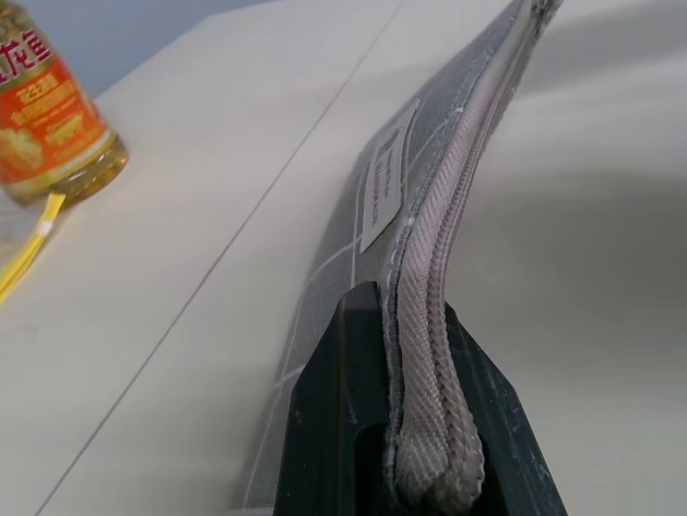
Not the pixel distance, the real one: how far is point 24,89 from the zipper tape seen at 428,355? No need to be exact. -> Approximately 0.38 meters.
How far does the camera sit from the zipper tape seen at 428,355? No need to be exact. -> It's about 0.06 meters away.
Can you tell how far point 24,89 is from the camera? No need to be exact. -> About 0.32 meters.
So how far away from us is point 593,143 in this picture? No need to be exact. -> Close to 0.22 meters.
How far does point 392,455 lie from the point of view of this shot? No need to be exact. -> About 0.06 meters.
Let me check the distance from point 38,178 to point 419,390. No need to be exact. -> Close to 0.39 meters.
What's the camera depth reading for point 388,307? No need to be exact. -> Looks like 0.07 meters.
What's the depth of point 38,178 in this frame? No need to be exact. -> About 0.35 meters from the camera.
